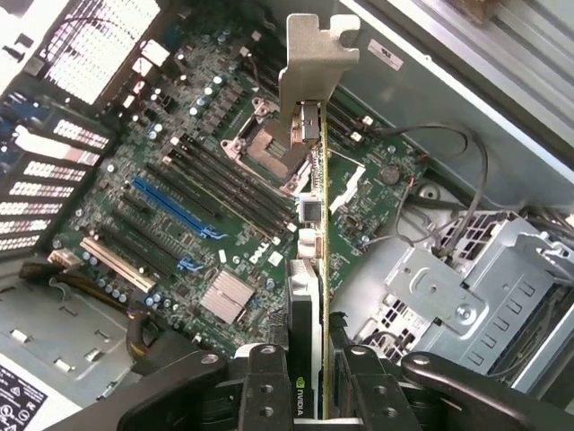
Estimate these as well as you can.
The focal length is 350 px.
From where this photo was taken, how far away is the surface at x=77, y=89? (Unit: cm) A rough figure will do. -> 31 centimetres or so.
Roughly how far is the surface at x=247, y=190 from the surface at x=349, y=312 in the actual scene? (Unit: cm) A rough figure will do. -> That's roughly 18 centimetres.
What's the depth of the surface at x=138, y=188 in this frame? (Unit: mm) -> Somewhere near 373 millimetres.
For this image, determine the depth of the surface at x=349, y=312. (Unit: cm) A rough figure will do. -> 40 centimetres or so.
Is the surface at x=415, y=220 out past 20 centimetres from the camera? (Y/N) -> Y
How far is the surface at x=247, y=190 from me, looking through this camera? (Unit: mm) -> Depth: 377 millimetres.
